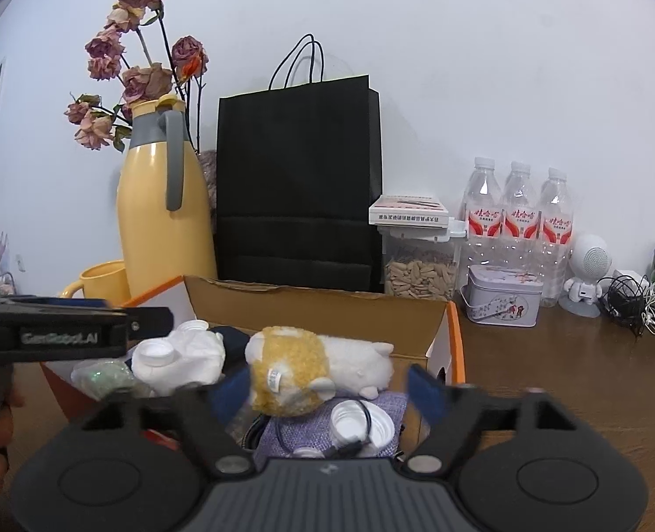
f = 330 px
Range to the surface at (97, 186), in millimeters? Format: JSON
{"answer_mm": 736}
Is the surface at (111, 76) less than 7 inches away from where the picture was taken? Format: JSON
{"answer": false}
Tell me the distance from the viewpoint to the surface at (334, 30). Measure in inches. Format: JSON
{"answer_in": 18.6}
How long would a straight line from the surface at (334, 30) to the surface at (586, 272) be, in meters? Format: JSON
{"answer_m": 0.595}
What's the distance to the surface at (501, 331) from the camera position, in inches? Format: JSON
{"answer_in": 15.1}
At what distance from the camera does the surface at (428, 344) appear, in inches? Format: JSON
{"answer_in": 12.6}
